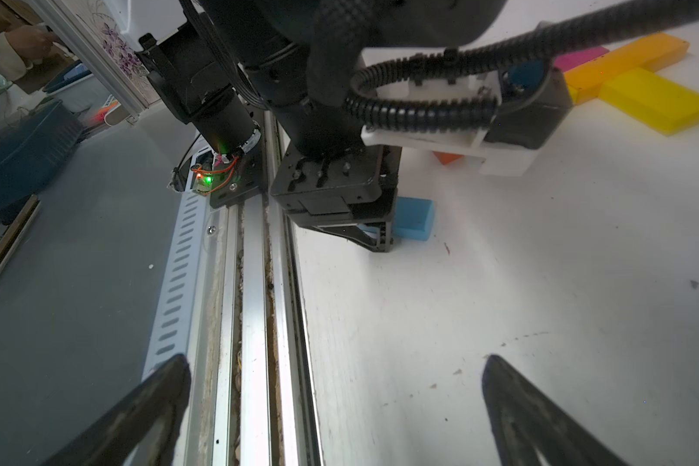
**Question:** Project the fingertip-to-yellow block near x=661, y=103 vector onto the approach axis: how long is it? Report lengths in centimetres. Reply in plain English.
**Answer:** Projected onto the approach axis, the distance from the fingertips to the yellow block near x=661, y=103 comes to 16.2 cm.

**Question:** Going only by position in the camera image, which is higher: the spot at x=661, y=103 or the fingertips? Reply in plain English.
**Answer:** The spot at x=661, y=103 is higher in the camera image.

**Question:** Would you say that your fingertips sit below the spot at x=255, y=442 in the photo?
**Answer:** No.

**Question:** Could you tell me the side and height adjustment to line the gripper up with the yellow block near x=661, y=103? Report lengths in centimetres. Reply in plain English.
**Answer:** You point straight at the yellow block near x=661, y=103 after moving 24.3 cm to the right and 5.4 cm up.

